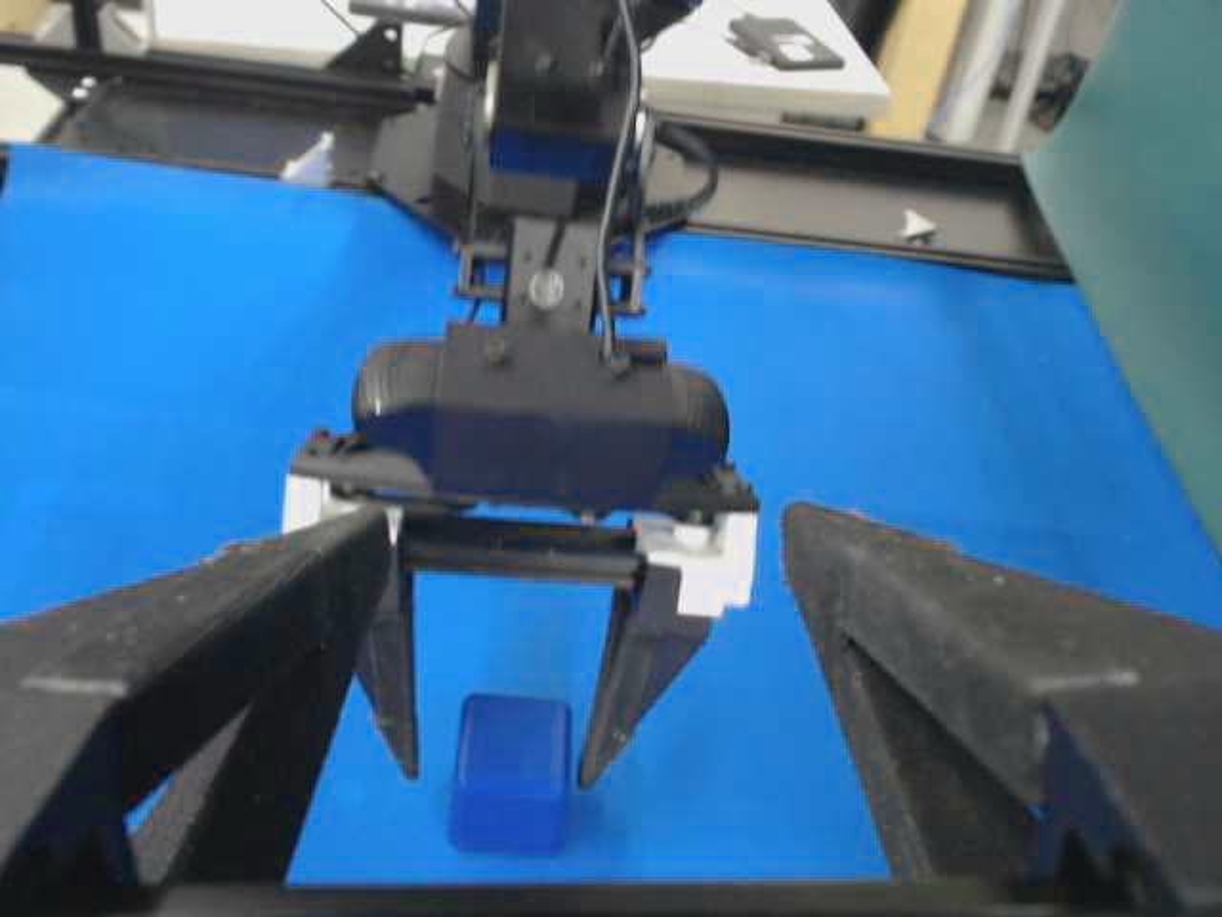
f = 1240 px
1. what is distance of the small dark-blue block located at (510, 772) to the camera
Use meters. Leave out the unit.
0.411
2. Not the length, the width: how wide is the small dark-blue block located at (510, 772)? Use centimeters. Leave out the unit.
3.8
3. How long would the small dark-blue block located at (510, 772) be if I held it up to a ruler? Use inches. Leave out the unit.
2.2
